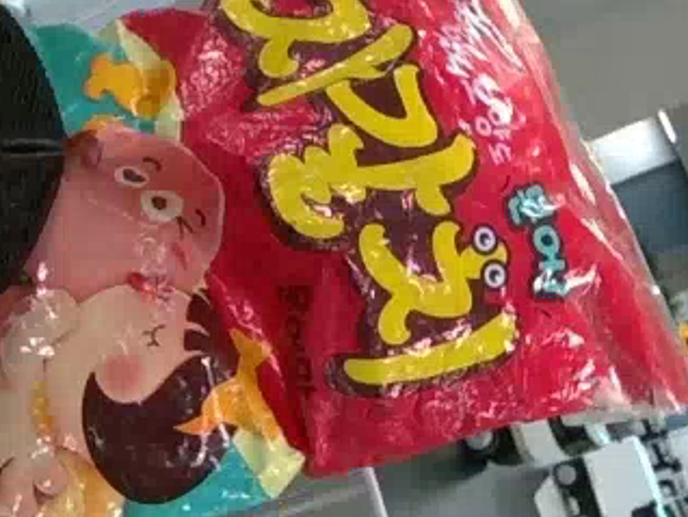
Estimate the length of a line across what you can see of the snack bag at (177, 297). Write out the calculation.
Actual size ≈ 12.2 cm
Edges: (78, 30), (253, 503)
Size in the image = sqrt((253 - 78)^2 + (503 - 30)^2) = 504 px
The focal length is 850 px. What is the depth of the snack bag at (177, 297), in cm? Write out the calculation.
Distance from the camera = focal length * actual size / size in the image = 850 * 12.2 / 504 = 20.6 cm
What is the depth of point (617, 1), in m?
1.293
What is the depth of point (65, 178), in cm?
20.0
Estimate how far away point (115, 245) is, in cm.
20.1
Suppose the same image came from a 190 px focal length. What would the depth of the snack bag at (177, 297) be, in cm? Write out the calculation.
Distance from the camera = focal length * actual size / size in the image = 190 * 12.2 / 504 = 4.6 cm
